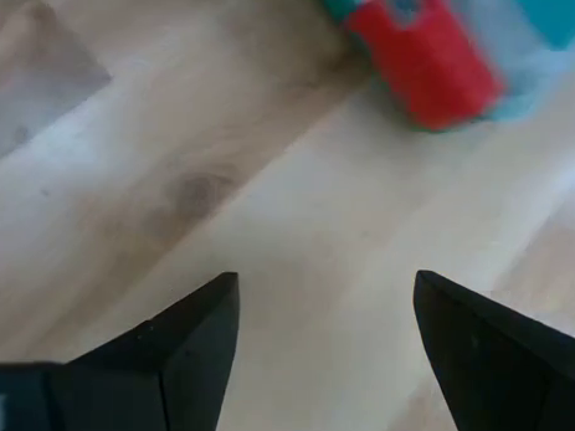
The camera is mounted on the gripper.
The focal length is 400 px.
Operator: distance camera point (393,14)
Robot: ~9.8 cm
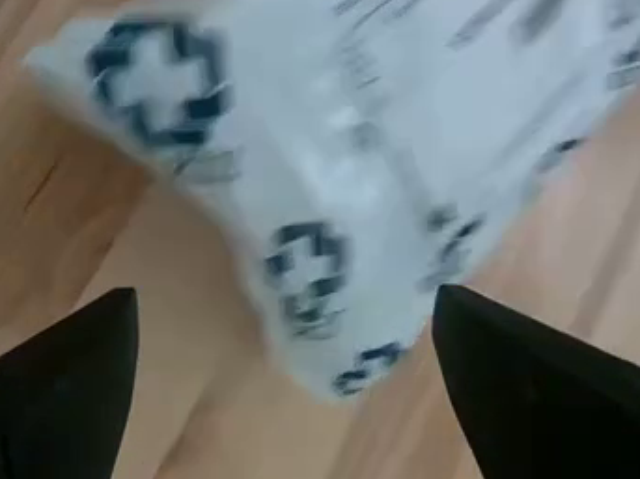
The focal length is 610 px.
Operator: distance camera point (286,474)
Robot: ~18.2 cm
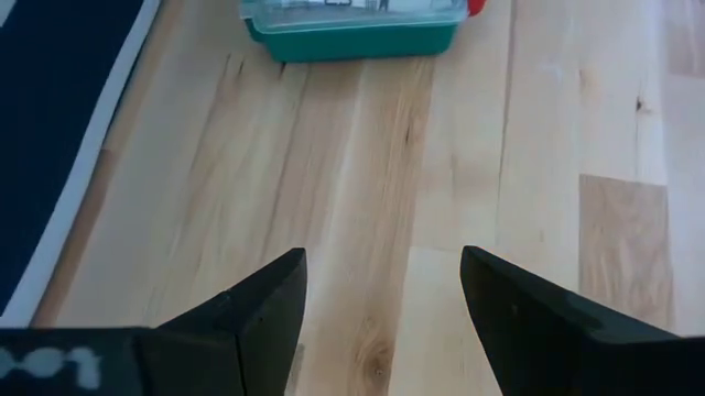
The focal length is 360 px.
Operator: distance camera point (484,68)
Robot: ~21.9 cm
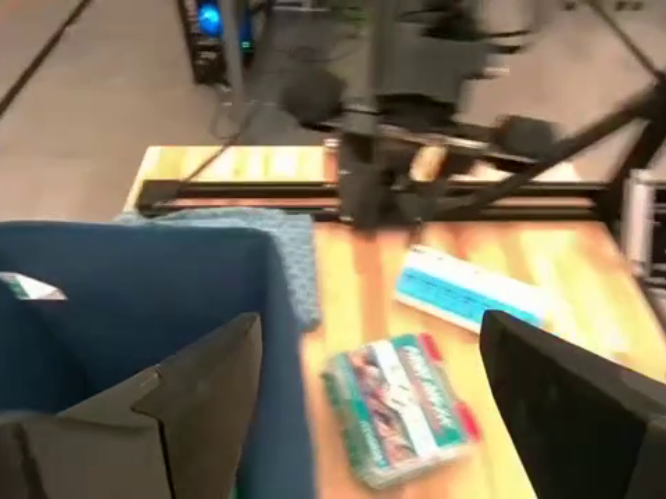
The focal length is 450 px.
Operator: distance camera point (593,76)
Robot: ~273.3 cm
